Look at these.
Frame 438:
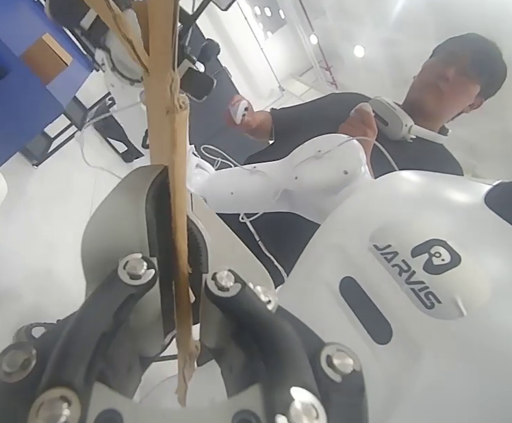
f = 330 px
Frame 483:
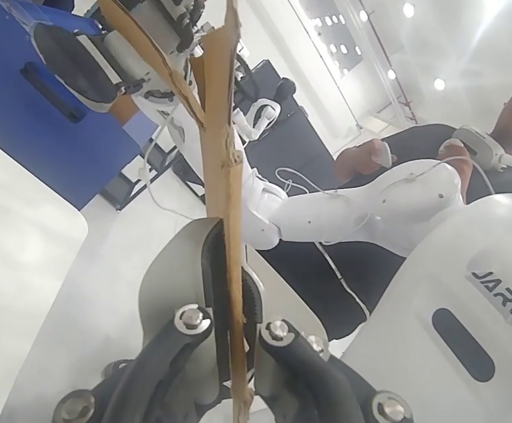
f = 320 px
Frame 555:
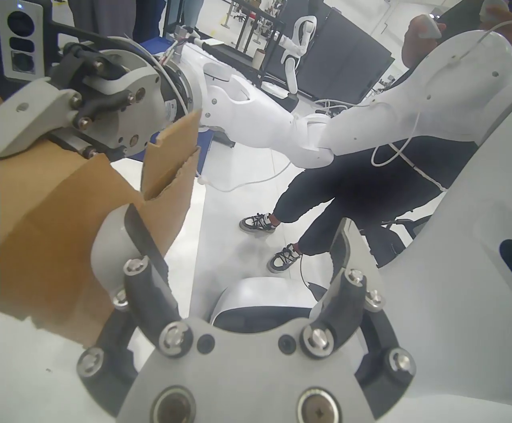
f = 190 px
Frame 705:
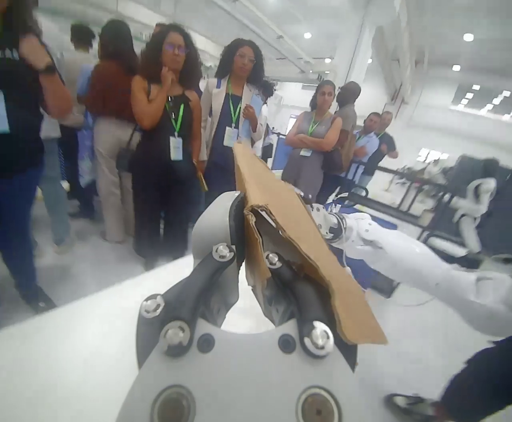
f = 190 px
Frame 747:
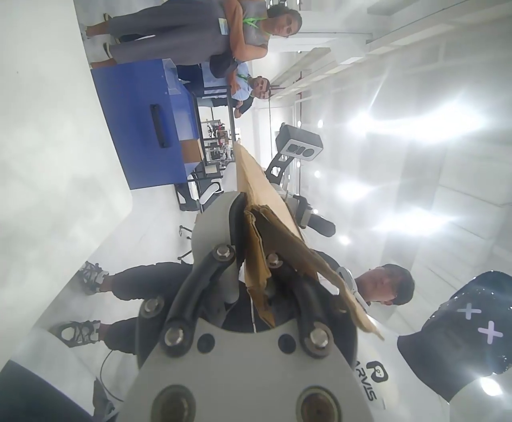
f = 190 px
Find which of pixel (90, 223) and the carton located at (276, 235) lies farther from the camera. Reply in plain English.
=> Out of pixel (90, 223) and the carton located at (276, 235), the one further from the camera is pixel (90, 223).
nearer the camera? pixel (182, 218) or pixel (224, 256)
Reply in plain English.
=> Of pixel (182, 218) and pixel (224, 256), the lower depth value goes to pixel (224, 256).
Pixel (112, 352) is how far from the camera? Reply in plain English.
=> From the viewpoint of this photo, pixel (112, 352) is 1.27 metres away.
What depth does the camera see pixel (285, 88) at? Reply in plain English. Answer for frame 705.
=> Along the camera's viewing axis, pixel (285, 88) is 6.21 metres out.
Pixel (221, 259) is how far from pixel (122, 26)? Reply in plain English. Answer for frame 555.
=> Taking depth into account, pixel (122, 26) and pixel (221, 259) are 1.53 metres apart.
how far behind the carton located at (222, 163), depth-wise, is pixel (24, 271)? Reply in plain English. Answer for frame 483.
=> The distance from the camera to pixel (24, 271) minus the distance to the carton located at (222, 163) comes out to 0.33 metres.
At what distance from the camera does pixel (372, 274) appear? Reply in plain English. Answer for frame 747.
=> The image puts pixel (372, 274) at a depth of 1.01 metres.
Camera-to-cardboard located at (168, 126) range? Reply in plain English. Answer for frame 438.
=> The cardboard located at (168, 126) lies at roughly 0.11 metres from the camera.
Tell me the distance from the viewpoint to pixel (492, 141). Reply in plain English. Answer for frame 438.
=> Judging by eye, pixel (492, 141) is 5.09 metres from the camera.
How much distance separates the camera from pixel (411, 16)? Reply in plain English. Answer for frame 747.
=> Pixel (411, 16) has a depth from the camera of 3.16 metres.
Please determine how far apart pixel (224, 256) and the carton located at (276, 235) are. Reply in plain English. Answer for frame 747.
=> The direct distance between pixel (224, 256) and the carton located at (276, 235) works out to 0.03 metres.
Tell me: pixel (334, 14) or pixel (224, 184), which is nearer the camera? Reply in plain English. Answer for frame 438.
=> Checking pixel (334, 14) against pixel (224, 184), the one with less depth is pixel (224, 184).
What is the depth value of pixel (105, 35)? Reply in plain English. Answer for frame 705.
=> The z-distance from the camera to pixel (105, 35) is 1.11 metres.
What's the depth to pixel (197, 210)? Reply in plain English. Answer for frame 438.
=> Pixel (197, 210) appears at a camera distance of 0.12 metres.
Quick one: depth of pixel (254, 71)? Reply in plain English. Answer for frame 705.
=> Looking through the camera, pixel (254, 71) is about 1.38 metres away.
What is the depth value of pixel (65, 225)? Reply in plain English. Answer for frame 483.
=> The range from the camera to pixel (65, 225) is 0.58 metres.
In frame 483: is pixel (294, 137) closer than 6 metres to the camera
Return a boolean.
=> true
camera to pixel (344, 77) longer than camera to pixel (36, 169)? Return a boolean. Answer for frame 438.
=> true
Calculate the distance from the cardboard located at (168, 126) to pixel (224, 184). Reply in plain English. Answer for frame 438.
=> From the cardboard located at (168, 126) to pixel (224, 184) it is 0.47 metres.
